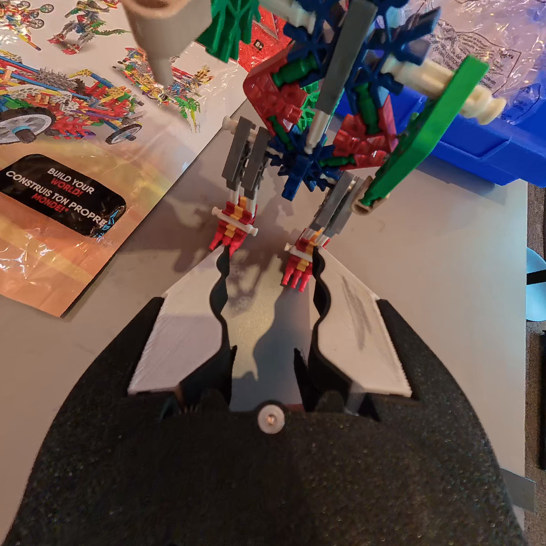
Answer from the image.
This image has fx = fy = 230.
more distant: the blue bin seen at [484, 156] or the shrink-wrapped printed toy box seen at [59, 165] - the blue bin
viewer distance to the grey counter seen at [413, 266] - 19.0 centimeters
farther target (the point at [304, 162], the point at [361, 225]) - the point at [361, 225]
viewer distance to the point at [79, 117] - 16.3 centimeters
camera-to-point at [452, 285] distance - 19.1 centimeters
farthest of the point at [47, 490] and the point at [447, 135] - the point at [447, 135]
the blue bin seen at [484, 156] ↔ the shrink-wrapped printed toy box seen at [59, 165] distance - 31.6 centimeters
